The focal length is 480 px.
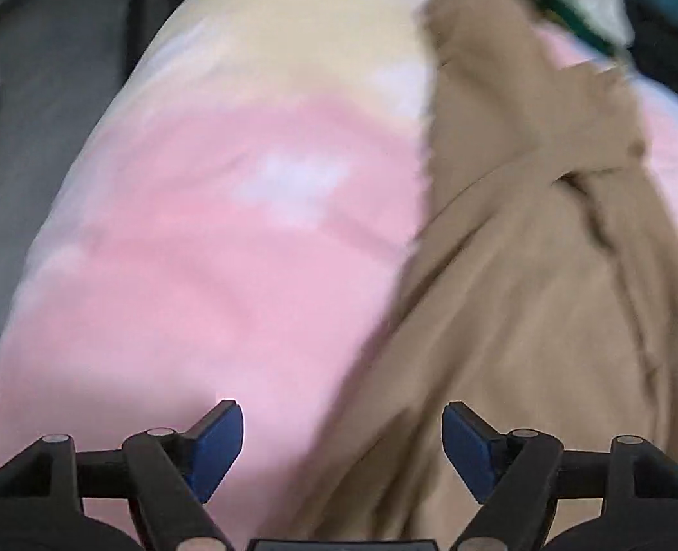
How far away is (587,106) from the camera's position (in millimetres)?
427

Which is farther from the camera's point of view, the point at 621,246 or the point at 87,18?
the point at 87,18

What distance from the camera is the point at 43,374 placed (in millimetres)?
180

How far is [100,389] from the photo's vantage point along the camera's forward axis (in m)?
0.181

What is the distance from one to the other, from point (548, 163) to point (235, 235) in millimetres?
272

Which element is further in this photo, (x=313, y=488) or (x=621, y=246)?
(x=621, y=246)

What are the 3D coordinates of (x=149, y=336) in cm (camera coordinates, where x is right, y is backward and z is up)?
(-8.4, -20.1, -2.7)

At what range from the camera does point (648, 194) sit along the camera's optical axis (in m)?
0.397

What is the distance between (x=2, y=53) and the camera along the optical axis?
3.550ft

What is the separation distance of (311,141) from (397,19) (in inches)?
7.91

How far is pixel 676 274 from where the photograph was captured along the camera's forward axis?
1.164 feet

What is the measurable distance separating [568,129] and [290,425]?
380 millimetres

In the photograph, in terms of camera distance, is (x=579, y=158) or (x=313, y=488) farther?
(x=579, y=158)

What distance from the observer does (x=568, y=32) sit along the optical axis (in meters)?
1.102

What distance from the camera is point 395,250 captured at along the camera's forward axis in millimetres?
275

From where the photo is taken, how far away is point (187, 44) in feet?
1.076

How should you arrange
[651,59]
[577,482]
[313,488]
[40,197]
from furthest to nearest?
[651,59] > [40,197] > [313,488] > [577,482]

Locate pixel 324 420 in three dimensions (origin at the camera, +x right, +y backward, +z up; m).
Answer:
(-0.006, -0.211, -0.065)

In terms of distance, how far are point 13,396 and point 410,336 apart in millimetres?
195

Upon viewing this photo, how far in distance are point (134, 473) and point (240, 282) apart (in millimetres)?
155

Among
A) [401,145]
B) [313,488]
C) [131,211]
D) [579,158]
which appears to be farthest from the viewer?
[579,158]

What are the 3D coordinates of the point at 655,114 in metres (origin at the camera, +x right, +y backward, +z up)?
(0.456, -0.562, 0.239)

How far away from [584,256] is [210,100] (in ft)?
0.955
